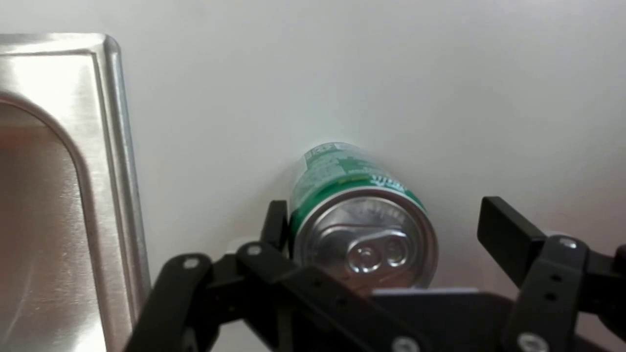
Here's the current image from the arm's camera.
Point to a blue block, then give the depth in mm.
no blue block in this image
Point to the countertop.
211,98
